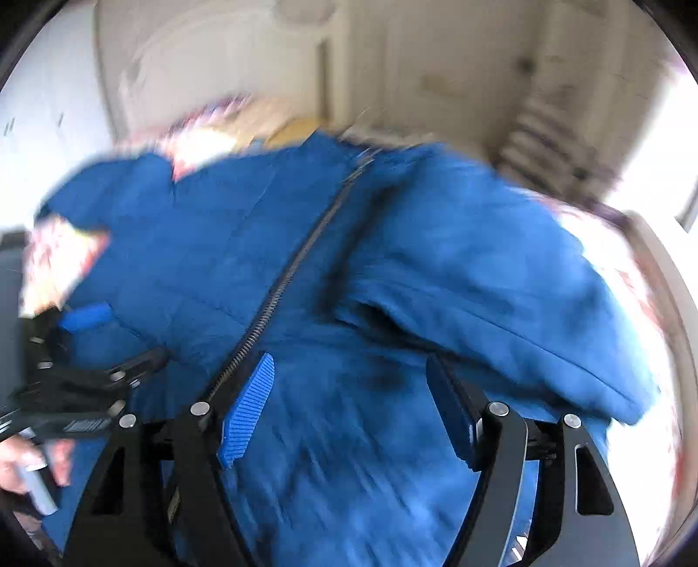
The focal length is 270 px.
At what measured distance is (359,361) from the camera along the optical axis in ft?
0.512

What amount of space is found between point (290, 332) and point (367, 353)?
0.051 metres

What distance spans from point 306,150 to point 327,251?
7.01 inches

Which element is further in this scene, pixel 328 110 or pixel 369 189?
pixel 328 110

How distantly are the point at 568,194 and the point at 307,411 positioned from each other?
712mm

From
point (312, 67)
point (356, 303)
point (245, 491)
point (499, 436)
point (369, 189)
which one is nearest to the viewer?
point (499, 436)

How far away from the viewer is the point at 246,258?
20.9 cm

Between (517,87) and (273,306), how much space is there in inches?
43.72

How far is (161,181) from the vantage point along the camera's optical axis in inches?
10.55

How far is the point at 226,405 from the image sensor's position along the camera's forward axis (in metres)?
0.070

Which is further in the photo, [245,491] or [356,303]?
[356,303]

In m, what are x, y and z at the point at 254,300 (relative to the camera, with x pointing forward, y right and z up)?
(0.187, -0.068, -0.012)

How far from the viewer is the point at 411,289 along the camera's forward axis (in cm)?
15.8

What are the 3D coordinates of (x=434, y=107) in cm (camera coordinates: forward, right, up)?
(83.6, 32.5, 67.4)

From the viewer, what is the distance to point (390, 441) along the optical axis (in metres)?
0.124

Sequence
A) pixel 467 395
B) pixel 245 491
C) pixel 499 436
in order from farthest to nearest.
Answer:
pixel 245 491 > pixel 467 395 > pixel 499 436

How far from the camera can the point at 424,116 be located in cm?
87.5

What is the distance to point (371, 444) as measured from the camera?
124 millimetres

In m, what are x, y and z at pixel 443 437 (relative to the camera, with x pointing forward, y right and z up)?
(0.123, 0.051, -0.083)

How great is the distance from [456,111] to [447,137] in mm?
136

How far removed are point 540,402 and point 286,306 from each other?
0.181 meters

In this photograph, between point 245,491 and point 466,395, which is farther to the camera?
point 245,491

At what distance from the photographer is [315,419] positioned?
13.5cm
